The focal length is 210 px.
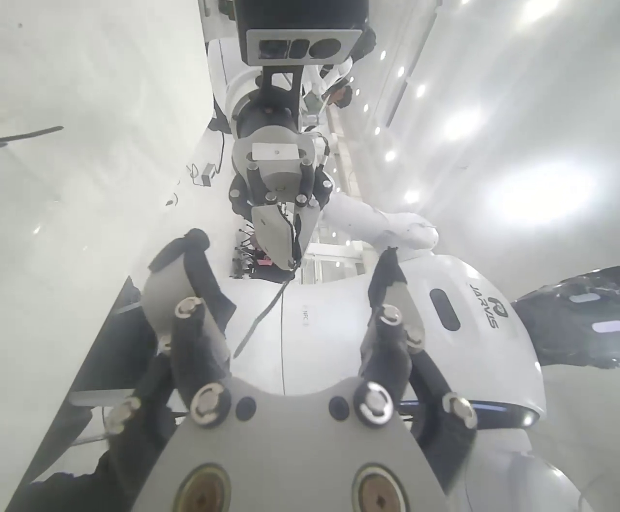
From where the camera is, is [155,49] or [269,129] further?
[155,49]

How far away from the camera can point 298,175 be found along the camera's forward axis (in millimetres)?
181

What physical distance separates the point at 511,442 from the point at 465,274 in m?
0.244

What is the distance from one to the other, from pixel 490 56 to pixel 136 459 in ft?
17.080

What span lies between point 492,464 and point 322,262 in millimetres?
4641

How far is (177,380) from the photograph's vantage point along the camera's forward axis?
6.5 cm

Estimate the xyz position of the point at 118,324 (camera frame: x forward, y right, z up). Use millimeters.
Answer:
(553, -461, -179)

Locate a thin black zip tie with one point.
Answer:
(264, 315)

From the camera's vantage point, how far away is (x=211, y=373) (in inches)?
2.64

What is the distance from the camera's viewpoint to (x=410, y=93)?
4.439 meters

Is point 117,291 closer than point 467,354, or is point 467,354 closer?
point 117,291

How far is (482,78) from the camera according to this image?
334.3 cm

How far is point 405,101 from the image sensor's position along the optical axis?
4.558 meters

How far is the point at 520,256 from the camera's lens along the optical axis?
11.006ft

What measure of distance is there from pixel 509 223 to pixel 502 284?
1.045 metres

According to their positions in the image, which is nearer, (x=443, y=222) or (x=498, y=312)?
(x=498, y=312)

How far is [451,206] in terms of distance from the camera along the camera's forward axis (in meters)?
4.115

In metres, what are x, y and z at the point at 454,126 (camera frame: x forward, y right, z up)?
(3.807, 2.752, 2.239)
